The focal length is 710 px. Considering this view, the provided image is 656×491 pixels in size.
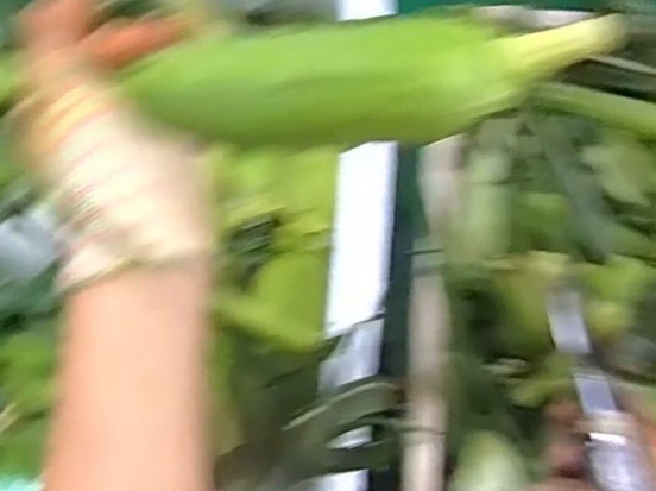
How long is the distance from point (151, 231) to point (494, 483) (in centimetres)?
40.7

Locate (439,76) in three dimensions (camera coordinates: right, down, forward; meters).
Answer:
(0.049, -0.075, 0.324)

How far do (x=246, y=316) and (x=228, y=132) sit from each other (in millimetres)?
283

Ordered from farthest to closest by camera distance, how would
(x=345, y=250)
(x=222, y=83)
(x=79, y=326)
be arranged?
(x=345, y=250)
(x=222, y=83)
(x=79, y=326)

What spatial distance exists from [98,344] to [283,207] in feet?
1.349

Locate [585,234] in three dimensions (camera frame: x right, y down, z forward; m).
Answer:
(0.228, -0.009, 0.650)

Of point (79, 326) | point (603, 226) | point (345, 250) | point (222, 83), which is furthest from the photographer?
point (603, 226)

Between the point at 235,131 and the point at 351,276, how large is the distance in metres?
0.274

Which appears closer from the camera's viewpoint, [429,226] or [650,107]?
[429,226]

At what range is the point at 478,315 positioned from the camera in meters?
0.610

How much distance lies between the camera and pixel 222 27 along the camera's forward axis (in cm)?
75.1

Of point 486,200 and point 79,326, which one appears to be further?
point 486,200

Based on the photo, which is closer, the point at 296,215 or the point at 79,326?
the point at 79,326

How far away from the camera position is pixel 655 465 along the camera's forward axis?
0.349 metres

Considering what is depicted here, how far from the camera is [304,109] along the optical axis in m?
0.321

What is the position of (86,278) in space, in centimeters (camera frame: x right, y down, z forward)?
(-9.7, 1.3, 28.0)

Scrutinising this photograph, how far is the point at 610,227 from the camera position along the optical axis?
25.67 inches

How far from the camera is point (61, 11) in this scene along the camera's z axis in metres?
0.328

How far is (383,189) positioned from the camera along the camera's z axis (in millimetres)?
626

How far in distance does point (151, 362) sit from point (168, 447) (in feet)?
0.117

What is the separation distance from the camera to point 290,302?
1.935 ft

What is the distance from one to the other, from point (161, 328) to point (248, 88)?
0.368ft

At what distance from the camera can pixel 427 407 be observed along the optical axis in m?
0.557
